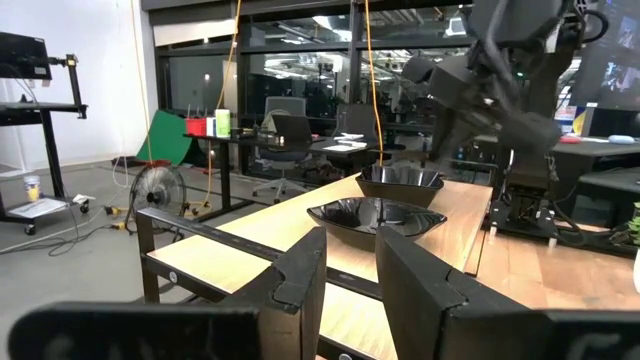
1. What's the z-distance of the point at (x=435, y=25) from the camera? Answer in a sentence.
From where the picture was taken, the point at (x=435, y=25) is about 3.53 meters away.
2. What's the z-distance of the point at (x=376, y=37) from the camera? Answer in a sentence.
From where the picture was taken, the point at (x=376, y=37) is about 3.77 meters away.
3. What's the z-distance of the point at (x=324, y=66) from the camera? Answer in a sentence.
From where the picture was taken, the point at (x=324, y=66) is about 3.92 meters away.
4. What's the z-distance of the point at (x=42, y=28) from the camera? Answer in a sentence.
From where the picture was taken, the point at (x=42, y=28) is about 3.38 meters away.
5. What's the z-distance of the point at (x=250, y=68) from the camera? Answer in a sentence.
From where the picture was taken, the point at (x=250, y=68) is about 4.29 meters away.
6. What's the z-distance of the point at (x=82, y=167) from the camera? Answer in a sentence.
From where the picture was taken, the point at (x=82, y=167) is about 3.93 meters away.
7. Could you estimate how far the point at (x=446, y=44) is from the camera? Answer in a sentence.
The camera sees the point at (x=446, y=44) at a depth of 3.53 meters.
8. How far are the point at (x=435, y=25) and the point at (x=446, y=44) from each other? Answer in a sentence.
In the real scene, the point at (x=435, y=25) and the point at (x=446, y=44) are separated by 0.24 meters, point to point.
